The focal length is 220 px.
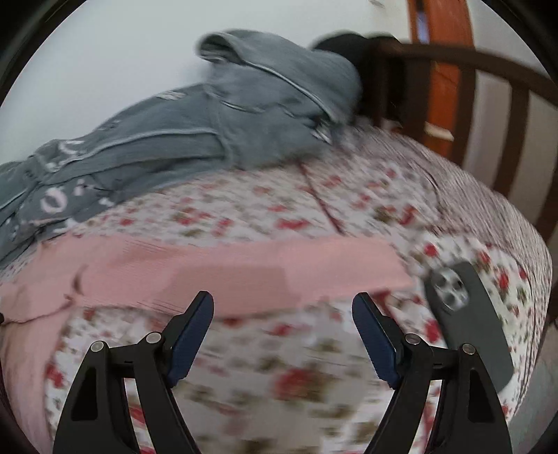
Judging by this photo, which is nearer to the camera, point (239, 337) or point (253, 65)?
point (239, 337)

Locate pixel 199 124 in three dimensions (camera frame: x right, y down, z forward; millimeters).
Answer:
(-165, -224, 360)

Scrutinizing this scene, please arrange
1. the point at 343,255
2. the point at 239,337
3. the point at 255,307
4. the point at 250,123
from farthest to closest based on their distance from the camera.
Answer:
the point at 250,123, the point at 343,255, the point at 255,307, the point at 239,337

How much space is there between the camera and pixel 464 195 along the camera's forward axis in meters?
0.251

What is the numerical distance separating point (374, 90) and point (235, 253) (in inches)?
20.82

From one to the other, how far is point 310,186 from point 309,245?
0.506 feet

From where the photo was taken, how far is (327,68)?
0.337 meters

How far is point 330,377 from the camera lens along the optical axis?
4.44 inches

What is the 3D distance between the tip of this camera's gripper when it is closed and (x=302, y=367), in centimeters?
4.9

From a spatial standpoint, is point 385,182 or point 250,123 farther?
point 250,123

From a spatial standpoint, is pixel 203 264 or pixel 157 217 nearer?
pixel 203 264

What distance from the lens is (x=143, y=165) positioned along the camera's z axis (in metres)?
0.354

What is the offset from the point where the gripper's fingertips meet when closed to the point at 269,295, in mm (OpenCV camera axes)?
(-13, 12, 47)

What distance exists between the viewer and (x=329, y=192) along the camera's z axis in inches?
12.95

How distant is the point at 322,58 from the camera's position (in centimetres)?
33.2

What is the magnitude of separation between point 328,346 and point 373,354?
2.31 inches

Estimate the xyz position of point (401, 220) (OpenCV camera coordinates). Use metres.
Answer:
(0.149, -0.022, 0.241)

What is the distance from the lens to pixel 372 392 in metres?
0.101

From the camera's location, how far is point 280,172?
40.1 centimetres

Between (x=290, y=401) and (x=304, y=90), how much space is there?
45.2 cm

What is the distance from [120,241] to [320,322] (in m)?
0.223

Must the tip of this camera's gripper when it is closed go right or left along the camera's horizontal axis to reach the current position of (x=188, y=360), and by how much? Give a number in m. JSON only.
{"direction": "left", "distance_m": 0.040}

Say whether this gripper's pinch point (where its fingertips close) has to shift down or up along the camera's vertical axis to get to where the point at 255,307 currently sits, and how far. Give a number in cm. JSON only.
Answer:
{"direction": "down", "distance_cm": 2.0}

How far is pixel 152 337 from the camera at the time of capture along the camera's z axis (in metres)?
0.067

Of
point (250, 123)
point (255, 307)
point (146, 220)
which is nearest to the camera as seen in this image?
point (255, 307)

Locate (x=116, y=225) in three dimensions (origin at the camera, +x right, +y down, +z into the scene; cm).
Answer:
(-30.5, -2.3, 30.6)

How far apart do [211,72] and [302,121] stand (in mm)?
280
